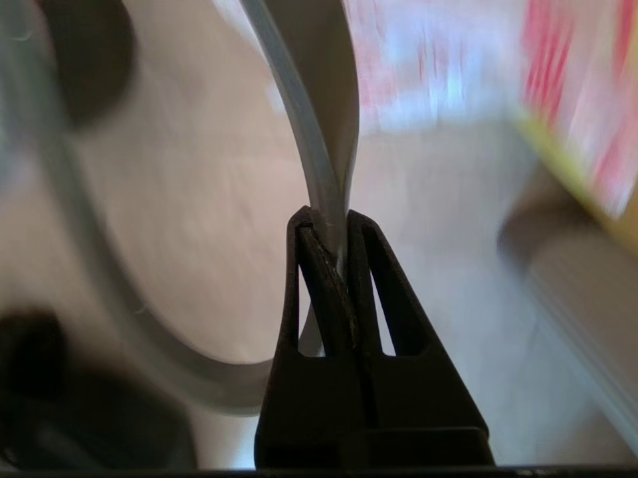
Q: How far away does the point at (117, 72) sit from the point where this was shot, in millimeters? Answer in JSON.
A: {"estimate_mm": 473}
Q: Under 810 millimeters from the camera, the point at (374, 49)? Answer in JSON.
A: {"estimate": true}
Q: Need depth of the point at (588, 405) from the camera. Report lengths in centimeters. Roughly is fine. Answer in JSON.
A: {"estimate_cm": 67}
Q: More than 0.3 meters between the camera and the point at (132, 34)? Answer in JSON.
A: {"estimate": true}
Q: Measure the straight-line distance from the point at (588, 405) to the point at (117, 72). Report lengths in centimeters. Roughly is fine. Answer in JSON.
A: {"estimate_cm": 82}
